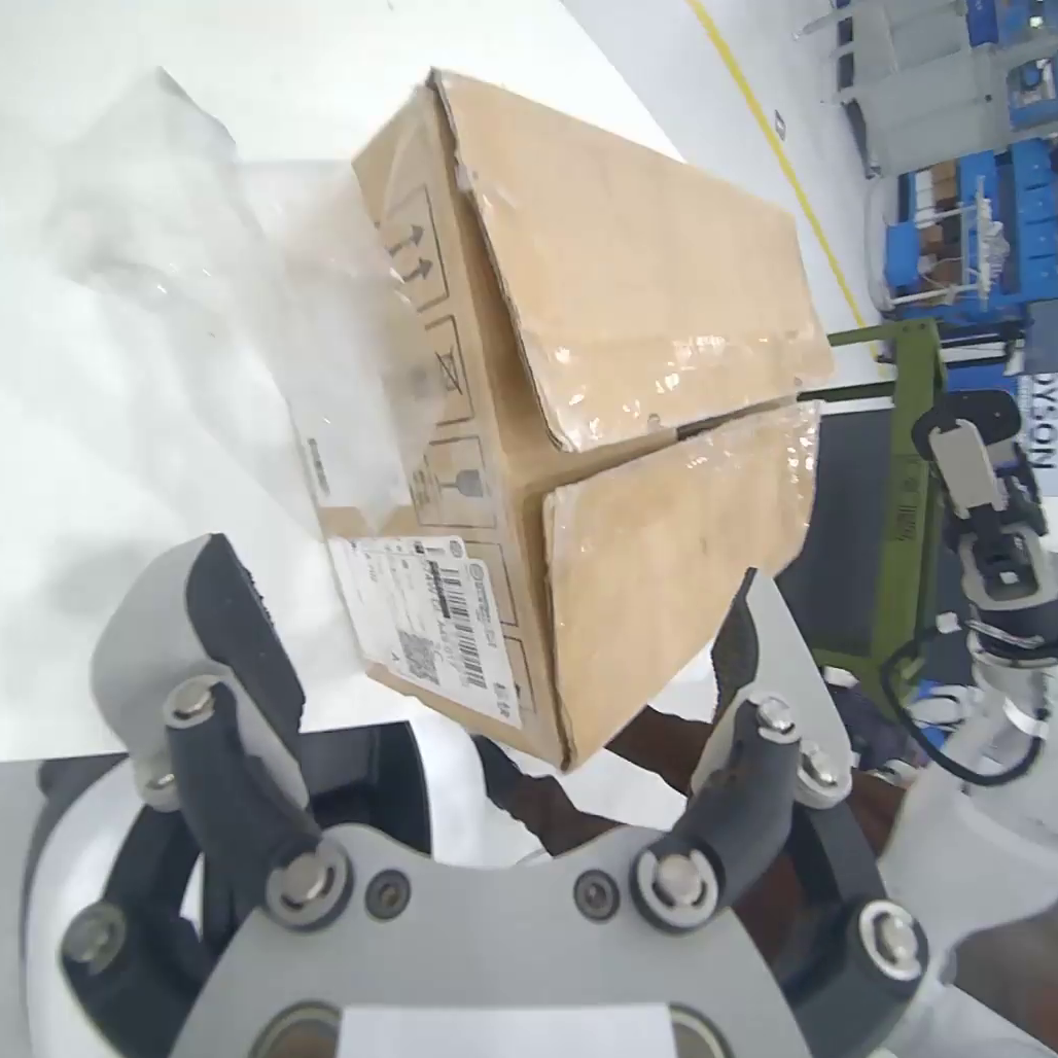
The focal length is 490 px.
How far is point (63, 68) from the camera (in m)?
0.187
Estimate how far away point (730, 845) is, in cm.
6.4
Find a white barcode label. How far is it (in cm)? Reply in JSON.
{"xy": [417, 598], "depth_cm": 22.9}
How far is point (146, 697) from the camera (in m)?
0.079
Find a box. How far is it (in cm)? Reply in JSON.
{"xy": [600, 295], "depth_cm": 17.2}
